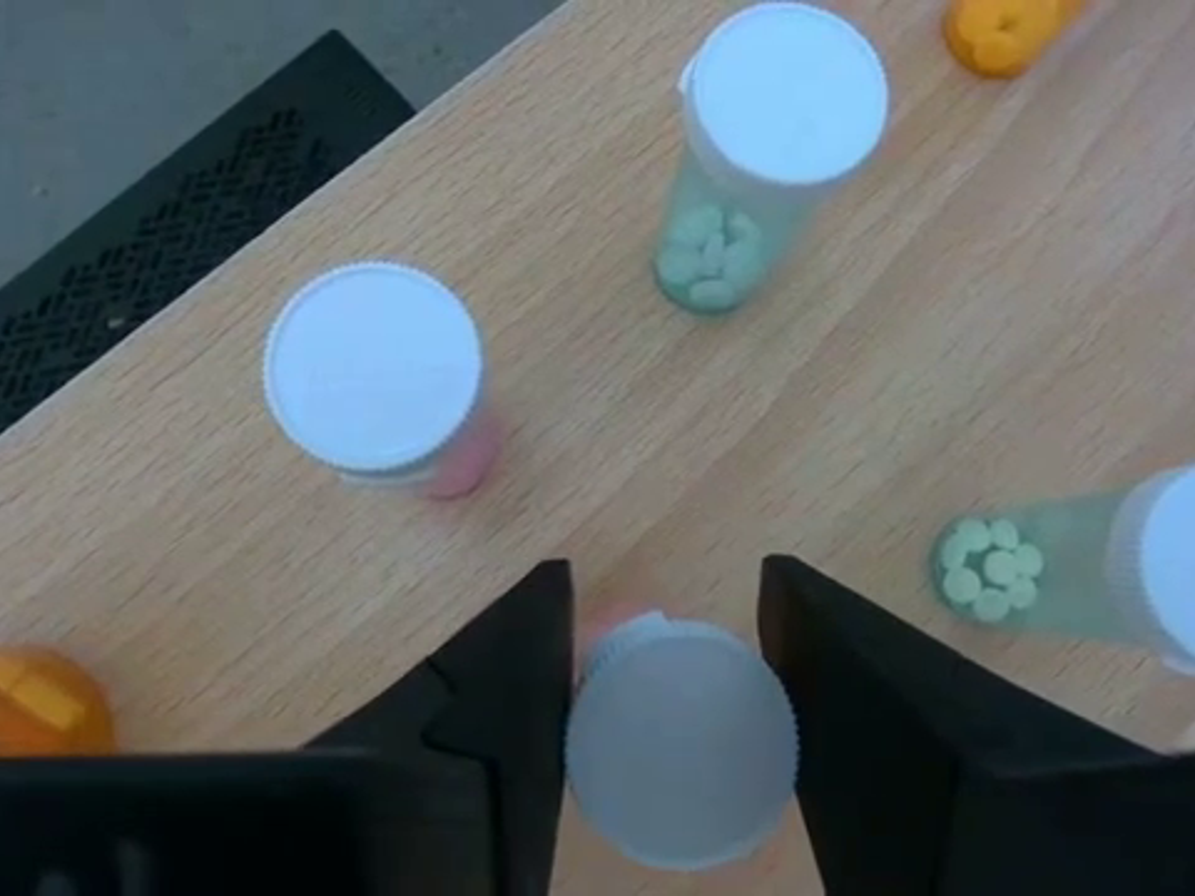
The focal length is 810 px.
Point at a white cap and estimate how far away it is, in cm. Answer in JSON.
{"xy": [675, 742], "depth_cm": 9.0}
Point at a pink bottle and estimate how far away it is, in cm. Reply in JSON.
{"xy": [377, 374], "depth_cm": 9.5}
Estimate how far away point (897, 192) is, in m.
0.168
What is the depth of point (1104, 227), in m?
0.170
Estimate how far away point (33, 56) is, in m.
1.160
